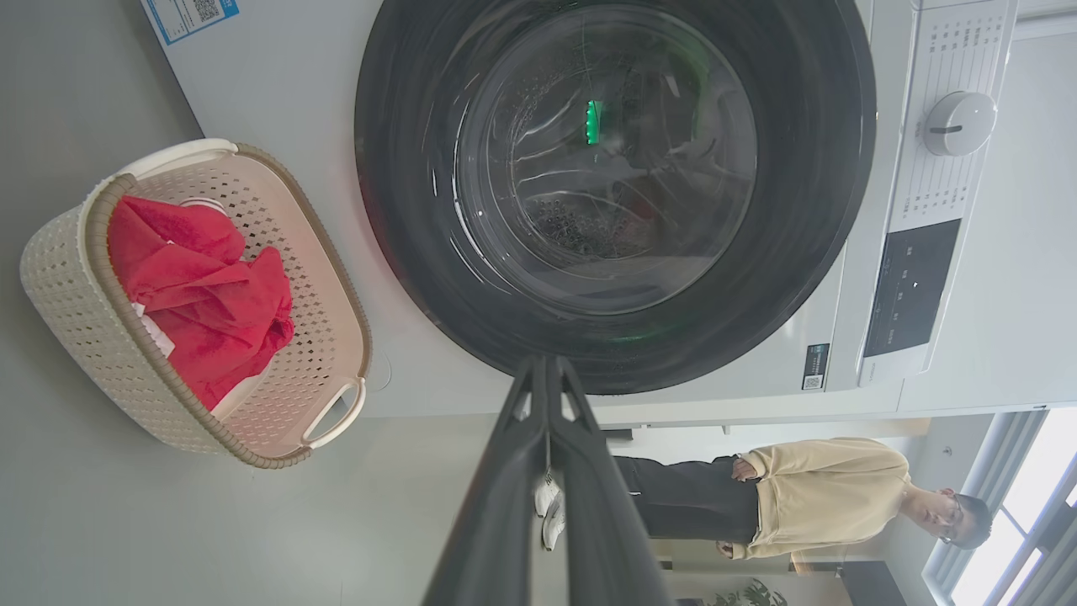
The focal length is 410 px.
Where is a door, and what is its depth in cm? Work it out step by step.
Position in the image: (404, 210)
Edge pixels: (363, 196), (862, 196)
Apparent span = 862 - 363 = 499 px
Physical span ≈ 48.8 cm
Depth = focal length * physical span / apparent span = 410 * 48.8 / 499 = 40.1 cm
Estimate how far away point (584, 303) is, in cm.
49.9
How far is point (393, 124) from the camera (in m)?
0.410
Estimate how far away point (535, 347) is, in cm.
48.6
